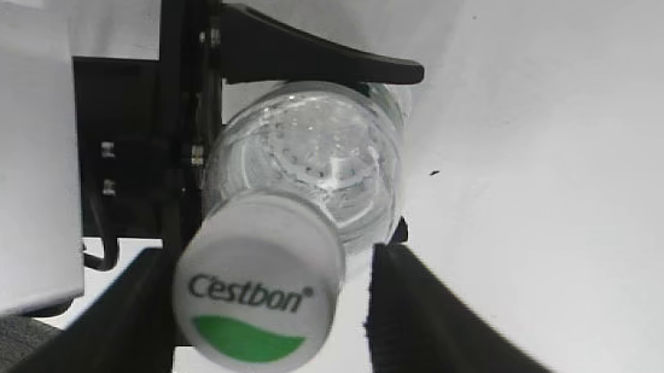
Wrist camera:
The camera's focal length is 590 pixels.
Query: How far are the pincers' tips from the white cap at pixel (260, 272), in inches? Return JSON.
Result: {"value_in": 0.6}
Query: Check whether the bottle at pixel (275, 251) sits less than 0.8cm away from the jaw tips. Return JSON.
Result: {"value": false}
